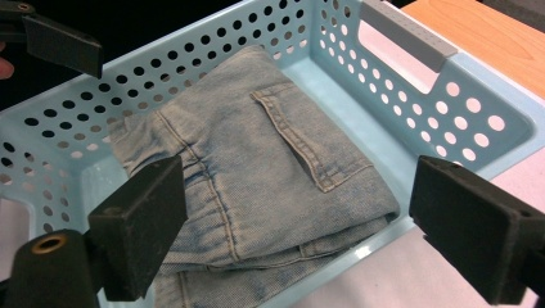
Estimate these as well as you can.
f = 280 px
Taking point column 410, row 176 as the reference, how far behind it is point column 170, row 89 in depth? Tell me briefly.
0.040 meters.
Taking point column 34, row 152 as the reference, how far behind it is point column 333, row 64 in depth? Tell me briefly.
0.053 meters.
Taking point column 543, row 193 as the reference, how far behind it is point column 345, row 60 in depth? Tell me briefly.
0.062 meters.
How far apart, point to point, are point column 333, row 64 and point column 170, row 89? Tell me briefly.
Close to 0.156 meters.
More than 0.1 meters between the camera and point column 202, row 40?
yep
How much is the distance from point column 202, row 40 to point column 410, row 176? Tell me briefly.
Just about 0.200 meters.
How far are point column 543, row 193 and point column 34, row 152 from each other? Answer in a sentence.
I'd say 0.377 meters.
